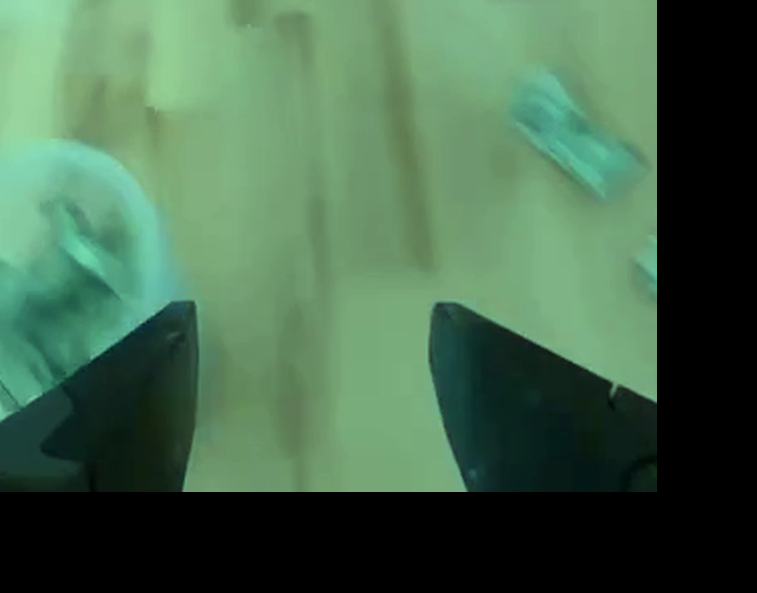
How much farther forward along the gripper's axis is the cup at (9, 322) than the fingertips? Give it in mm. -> 93
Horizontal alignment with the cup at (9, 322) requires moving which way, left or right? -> left
